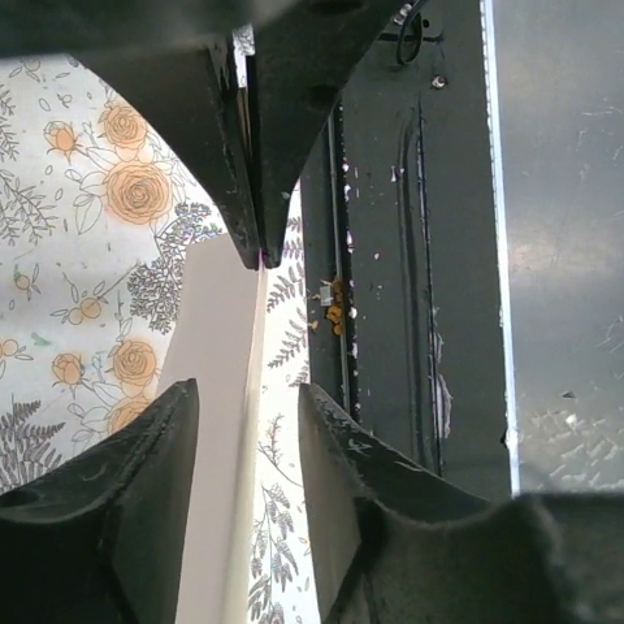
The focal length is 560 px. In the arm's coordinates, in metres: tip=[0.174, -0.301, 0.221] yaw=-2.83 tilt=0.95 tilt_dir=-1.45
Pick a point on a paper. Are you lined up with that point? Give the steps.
Paper: at (219, 367)
Going straight down, the gripper lands at: (162, 366)
Gap right in the picture ≈ 0.004 m
Gap up in the picture ≈ 0.004 m
Picture right, in the arm's axes = (cos(yaw), sin(yaw)) = (cos(-2.83), sin(-2.83)) = (-0.952, -0.307)
Picture up, in the arm's axes = (-sin(yaw), cos(yaw)) = (0.307, -0.952)
Move = gap right × picture right + gap up × picture up = 0.004 × (-0.952, -0.307) + 0.004 × (0.307, -0.952) = (-0.003, -0.005) m
New position = tip + move = (0.174, -0.301) + (-0.003, -0.005) = (0.171, -0.306) m
Distance to move = √((-0.003)² + (-0.005)²) = 0.006 m
Lined up (within 0.02 m)? 0.006 < 0.02, so yes
